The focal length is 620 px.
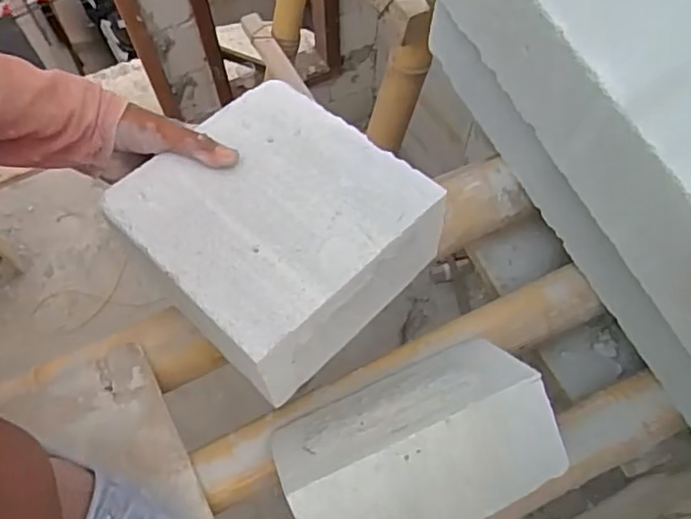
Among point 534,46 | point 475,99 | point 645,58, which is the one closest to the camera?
point 645,58

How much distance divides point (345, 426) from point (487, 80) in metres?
0.37

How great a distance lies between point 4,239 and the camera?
2.43 m

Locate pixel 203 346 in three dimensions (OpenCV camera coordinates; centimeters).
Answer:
(-12.6, 7.7, 55.0)

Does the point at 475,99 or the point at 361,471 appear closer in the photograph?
the point at 361,471

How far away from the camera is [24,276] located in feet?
7.68

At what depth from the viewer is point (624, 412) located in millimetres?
530

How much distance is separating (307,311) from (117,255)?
2073 millimetres

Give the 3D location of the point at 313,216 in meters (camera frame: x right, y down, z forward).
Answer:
(-0.025, -0.033, 0.481)

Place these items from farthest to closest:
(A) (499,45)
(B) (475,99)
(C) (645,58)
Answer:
(B) (475,99) > (A) (499,45) > (C) (645,58)

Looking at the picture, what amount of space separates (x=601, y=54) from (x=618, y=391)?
0.29 meters

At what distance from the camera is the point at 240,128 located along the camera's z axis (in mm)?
525

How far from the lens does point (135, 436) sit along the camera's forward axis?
1.661ft

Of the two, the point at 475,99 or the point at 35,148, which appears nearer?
the point at 35,148

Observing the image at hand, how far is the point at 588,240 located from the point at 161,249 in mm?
377

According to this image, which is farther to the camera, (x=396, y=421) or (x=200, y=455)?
(x=200, y=455)

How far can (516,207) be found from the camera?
0.61 metres

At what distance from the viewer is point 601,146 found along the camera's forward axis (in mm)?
444

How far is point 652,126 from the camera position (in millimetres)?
402

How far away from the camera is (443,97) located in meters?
1.78

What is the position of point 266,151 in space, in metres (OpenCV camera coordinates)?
(-0.066, -0.090, 0.515)

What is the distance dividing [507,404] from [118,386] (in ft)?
1.04

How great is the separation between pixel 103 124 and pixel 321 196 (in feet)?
0.62
